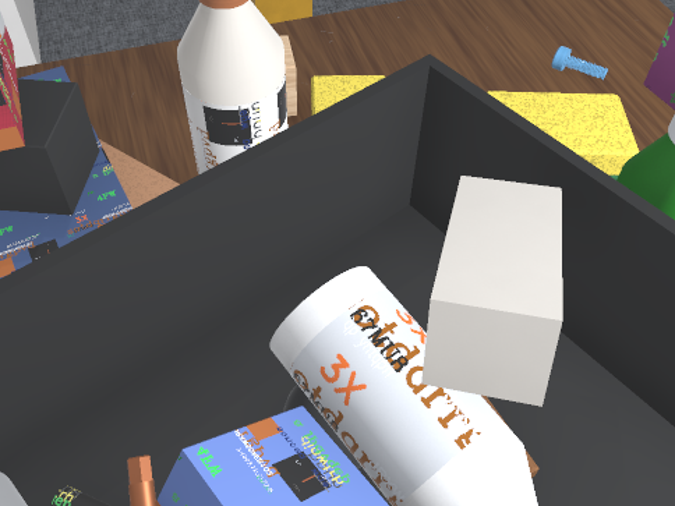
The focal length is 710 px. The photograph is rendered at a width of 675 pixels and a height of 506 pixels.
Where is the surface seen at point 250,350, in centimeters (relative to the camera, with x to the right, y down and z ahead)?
(-5.1, 5.8, 42.0)

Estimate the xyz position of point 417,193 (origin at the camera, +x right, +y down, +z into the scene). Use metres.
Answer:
(0.054, -0.040, 0.480)

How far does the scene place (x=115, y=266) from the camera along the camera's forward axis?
33.7 cm

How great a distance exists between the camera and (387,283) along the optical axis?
45.3cm

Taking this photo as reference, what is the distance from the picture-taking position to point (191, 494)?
0.874 ft

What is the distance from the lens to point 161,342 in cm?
40.1

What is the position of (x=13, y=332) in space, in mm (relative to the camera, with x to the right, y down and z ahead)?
(-145, 36, 320)

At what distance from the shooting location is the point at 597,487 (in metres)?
0.374

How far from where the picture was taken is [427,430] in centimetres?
28.3

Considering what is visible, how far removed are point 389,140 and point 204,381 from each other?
0.178 m

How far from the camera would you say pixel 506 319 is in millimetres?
263

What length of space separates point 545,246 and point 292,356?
0.118 meters

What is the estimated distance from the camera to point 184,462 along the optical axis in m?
0.268

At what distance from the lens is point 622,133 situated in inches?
19.98
